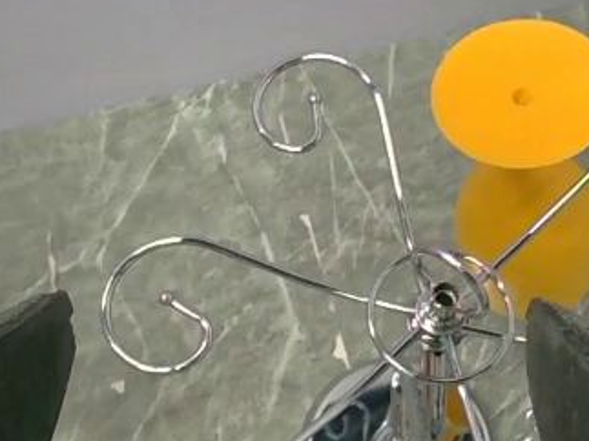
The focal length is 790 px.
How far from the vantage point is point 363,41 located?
761mm

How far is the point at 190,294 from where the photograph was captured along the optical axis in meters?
0.66

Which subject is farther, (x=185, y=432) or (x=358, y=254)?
(x=358, y=254)

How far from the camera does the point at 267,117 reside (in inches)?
29.01

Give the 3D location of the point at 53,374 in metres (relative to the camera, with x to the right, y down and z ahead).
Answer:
(-0.043, 0.028, 0.143)

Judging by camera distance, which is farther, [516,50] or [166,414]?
[166,414]

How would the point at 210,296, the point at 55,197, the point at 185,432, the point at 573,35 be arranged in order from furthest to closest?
the point at 55,197
the point at 210,296
the point at 185,432
the point at 573,35

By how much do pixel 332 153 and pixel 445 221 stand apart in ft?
0.39

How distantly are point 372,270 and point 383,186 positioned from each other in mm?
81

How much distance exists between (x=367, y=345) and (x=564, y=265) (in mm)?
256

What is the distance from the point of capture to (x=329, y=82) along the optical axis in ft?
2.46

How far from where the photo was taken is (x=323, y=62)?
29.99 inches

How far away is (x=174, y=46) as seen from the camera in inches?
28.03

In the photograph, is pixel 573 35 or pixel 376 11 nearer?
pixel 573 35

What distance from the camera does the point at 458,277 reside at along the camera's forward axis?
303 millimetres

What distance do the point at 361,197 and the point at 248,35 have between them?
0.18 metres

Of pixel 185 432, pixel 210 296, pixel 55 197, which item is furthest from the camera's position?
pixel 55 197

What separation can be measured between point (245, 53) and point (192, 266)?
0.21 metres

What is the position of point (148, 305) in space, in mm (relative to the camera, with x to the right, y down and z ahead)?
(-121, 70, 662)

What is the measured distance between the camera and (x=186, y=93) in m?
0.76

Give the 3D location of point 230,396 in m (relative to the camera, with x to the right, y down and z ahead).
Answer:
(-0.050, 0.138, 0.623)

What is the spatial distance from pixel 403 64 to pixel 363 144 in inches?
3.87

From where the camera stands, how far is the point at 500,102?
0.33 metres
